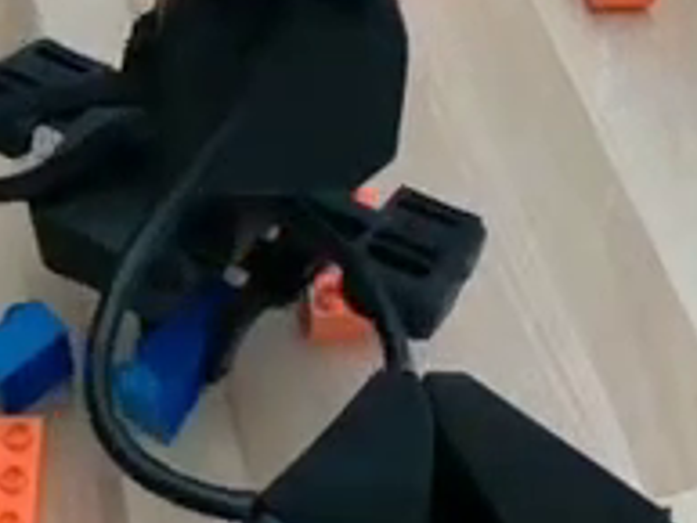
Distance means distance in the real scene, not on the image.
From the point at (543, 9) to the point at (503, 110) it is 3 in.
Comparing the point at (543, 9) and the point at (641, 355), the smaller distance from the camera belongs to the point at (641, 355).
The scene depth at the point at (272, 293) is 16 in.
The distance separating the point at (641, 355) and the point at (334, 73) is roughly 10 in.
